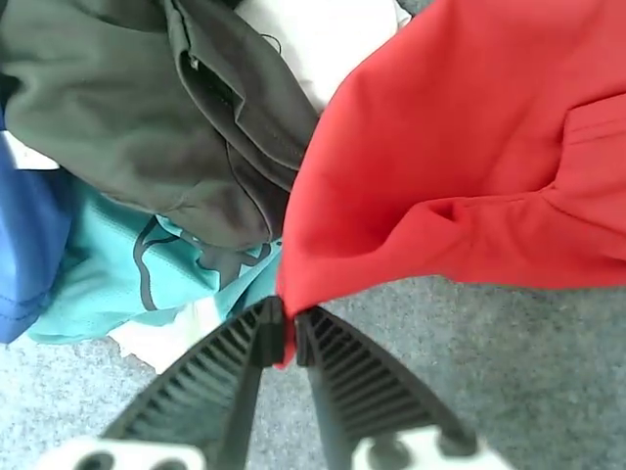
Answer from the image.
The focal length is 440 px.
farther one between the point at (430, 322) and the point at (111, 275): The point at (430, 322)
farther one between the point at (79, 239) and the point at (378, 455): The point at (79, 239)
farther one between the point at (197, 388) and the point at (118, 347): The point at (118, 347)
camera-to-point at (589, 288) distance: 23 cm
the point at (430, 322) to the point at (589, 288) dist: 8 cm
